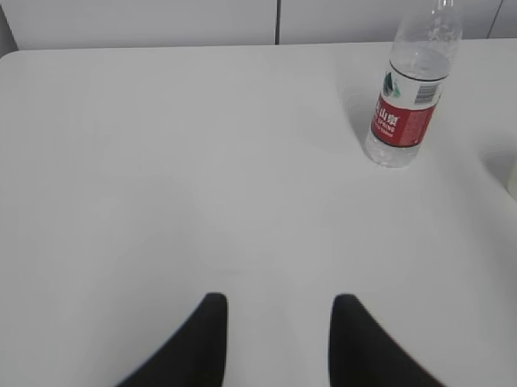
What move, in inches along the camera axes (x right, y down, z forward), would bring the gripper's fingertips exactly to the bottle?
(5.2, -5.2, 12.6)

